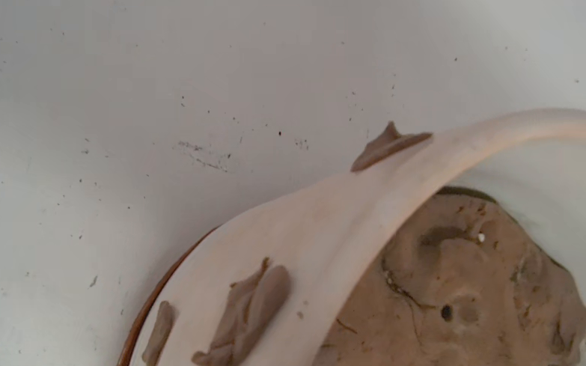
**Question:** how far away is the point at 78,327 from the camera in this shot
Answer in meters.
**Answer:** 0.212

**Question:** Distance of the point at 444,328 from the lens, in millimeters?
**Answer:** 178

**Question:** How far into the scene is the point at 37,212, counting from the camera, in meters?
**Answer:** 0.209

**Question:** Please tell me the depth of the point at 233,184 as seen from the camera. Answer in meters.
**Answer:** 0.257

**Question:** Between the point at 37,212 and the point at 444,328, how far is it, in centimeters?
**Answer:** 17.1

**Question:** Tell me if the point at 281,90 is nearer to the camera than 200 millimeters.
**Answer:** no

